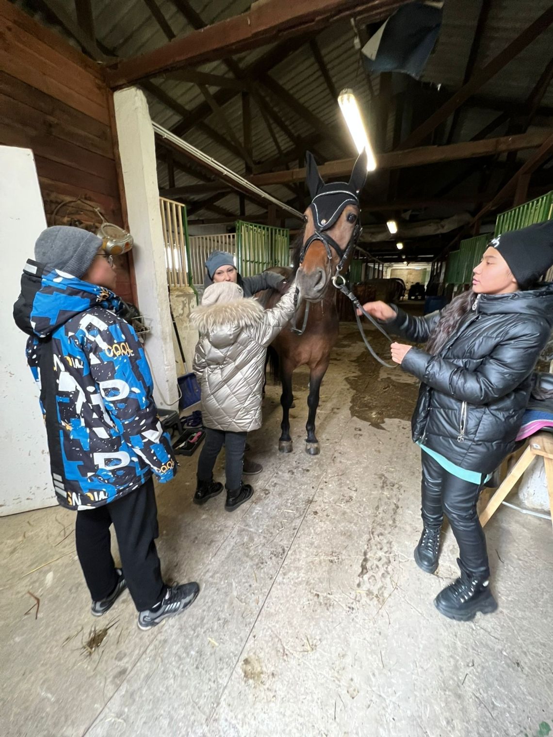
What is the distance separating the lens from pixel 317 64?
193 inches

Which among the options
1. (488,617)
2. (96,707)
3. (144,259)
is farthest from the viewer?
(144,259)

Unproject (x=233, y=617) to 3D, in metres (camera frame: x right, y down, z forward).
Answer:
(-0.20, 1.17, 1.34)

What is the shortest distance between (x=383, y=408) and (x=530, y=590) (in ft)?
7.45

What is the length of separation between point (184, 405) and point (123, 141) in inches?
108

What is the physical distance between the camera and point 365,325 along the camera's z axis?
9.54 m

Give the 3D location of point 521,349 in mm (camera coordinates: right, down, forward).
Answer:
(873, -68, 1020)

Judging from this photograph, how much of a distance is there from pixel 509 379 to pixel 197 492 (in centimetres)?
195

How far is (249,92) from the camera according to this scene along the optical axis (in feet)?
15.3

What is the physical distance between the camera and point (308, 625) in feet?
4.28

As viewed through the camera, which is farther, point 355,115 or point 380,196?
point 380,196

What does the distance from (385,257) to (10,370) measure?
23.1 m

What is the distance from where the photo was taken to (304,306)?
2.41 meters

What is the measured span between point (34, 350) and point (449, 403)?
1632 mm

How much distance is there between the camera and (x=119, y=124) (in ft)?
8.60

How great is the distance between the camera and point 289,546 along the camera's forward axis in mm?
1711

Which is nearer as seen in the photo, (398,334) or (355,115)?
(398,334)

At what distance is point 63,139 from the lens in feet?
7.37

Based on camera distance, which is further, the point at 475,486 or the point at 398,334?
the point at 398,334

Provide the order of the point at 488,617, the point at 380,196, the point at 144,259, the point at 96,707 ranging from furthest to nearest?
the point at 380,196
the point at 144,259
the point at 488,617
the point at 96,707

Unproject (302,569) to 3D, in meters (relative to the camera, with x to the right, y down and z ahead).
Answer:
(0.14, 1.10, 1.57)

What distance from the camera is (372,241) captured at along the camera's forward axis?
10.8 m

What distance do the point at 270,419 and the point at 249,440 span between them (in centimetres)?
51
